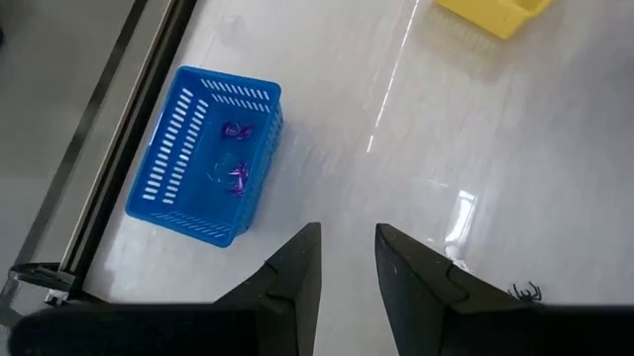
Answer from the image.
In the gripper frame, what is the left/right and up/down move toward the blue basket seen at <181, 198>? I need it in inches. The sideways and vertical offset from the gripper's axis to the blue basket seen at <181, 198> is 6.2 in left and 3.1 in down.
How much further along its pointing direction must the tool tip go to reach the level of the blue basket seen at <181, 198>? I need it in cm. Moving straight along its axis, the tool tip reaches the level of the blue basket seen at <181, 198> after 21.7 cm.
